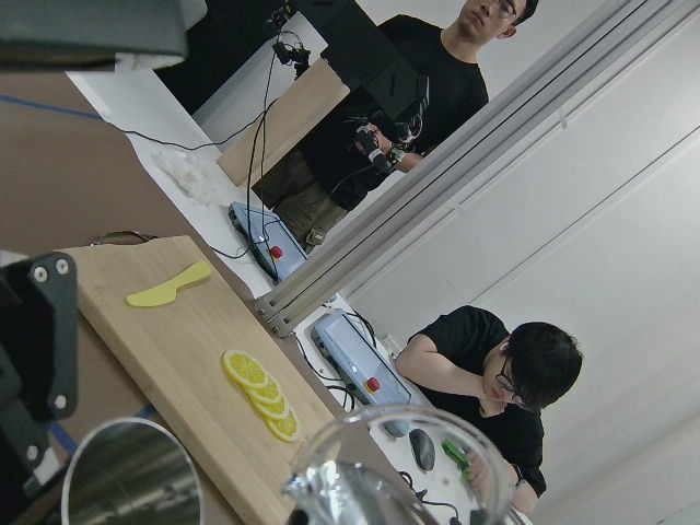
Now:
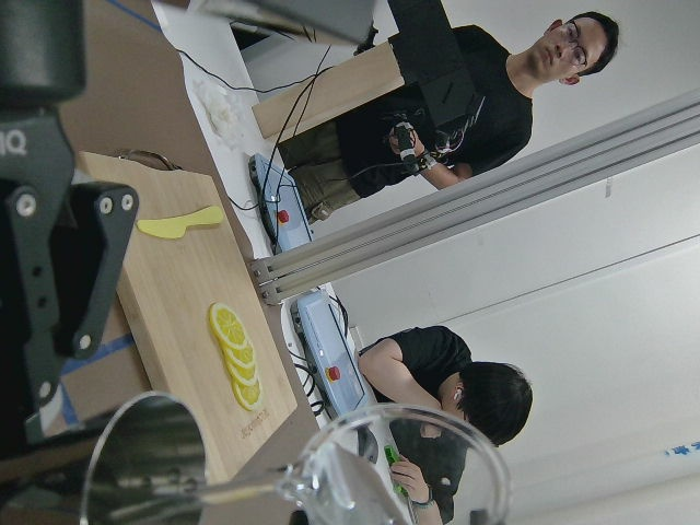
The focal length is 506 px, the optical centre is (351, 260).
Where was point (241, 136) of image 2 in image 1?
[213, 190]
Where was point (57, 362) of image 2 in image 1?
[38, 427]
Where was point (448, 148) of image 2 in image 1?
[411, 135]
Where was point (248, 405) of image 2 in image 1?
[288, 437]
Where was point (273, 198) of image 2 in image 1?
[262, 238]
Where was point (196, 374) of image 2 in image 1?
[226, 422]
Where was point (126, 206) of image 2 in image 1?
[62, 270]
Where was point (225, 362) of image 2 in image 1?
[253, 403]
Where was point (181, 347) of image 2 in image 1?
[203, 401]
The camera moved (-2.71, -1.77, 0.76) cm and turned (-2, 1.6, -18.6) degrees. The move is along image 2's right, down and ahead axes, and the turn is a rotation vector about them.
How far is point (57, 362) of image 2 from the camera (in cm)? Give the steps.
Match in image 1: (38, 427)
Lens distortion: small
Without the rotation = (38, 427) rotated by (2, -1.6, 18.6) degrees = (-14, 299)
Parallax in x = -14 - 57 = -71 px
Pixels from centre = -14 - 351 = -365 px
Depth = (focal length * move right - pixels from centre * move ahead) / parallax = (506 * (-2.71) - (-365) * 0.76) / (-71) = (-1371.26 - (-277.4)) / (-71) = -1093.86 / (-71) = 15.4 cm
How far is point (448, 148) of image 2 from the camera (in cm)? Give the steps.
Match in image 1: (411, 135)
Lens distortion: small
Without the rotation = (411, 135) rotated by (2, -1.6, 18.6) degrees = (437, 141)
Parallax in x = 437 - 448 = -11 px
Pixels from centre = 437 - 351 = 86 px
Depth = (focal length * move right - pixels from centre * move ahead) / parallax = (506 * (-2.71) - 86 * 0.76) / (-11) = (-1371.26 - 65.36) / (-11) = -1436.62 / (-11) = 130.6 cm
